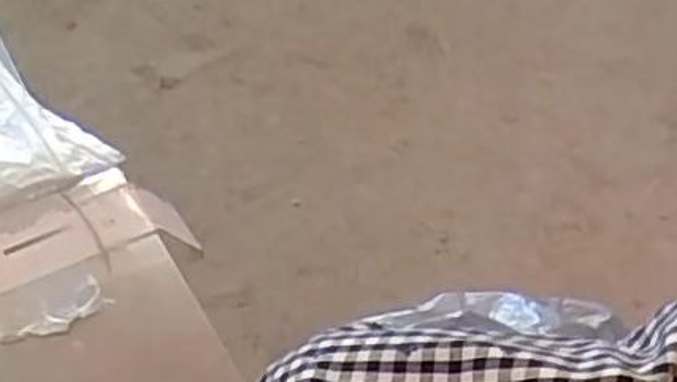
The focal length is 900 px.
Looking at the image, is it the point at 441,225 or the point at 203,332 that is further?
the point at 441,225

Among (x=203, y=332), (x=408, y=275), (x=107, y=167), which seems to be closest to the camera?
(x=203, y=332)

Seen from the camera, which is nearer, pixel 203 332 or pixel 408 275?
pixel 203 332

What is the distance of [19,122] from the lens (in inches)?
28.48

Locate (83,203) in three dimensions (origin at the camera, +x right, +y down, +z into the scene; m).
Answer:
(-0.186, 0.010, 0.659)

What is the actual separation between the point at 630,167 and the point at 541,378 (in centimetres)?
113.3

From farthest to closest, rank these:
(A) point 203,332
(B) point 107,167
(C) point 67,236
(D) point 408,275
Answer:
(D) point 408,275
(B) point 107,167
(C) point 67,236
(A) point 203,332

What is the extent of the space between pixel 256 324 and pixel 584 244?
1.641 feet

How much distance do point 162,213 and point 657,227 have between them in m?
0.93

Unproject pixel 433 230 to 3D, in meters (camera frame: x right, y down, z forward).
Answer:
(0.144, 0.061, 1.362)

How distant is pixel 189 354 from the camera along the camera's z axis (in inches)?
22.04

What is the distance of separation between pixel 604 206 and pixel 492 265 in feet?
0.75

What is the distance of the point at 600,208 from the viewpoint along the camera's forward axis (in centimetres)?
141.4

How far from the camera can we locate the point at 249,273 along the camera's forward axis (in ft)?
4.35

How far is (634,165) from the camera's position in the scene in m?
1.50

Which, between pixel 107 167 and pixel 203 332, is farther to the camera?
pixel 107 167

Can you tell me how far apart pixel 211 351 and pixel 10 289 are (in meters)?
0.15

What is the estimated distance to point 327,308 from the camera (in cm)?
128.5

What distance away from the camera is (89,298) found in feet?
1.91

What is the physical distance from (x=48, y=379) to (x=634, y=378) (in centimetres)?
34.8

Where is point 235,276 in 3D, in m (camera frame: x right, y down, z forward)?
(-0.151, 0.127, 1.321)

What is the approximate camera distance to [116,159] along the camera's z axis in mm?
703

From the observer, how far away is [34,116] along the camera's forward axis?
731 mm
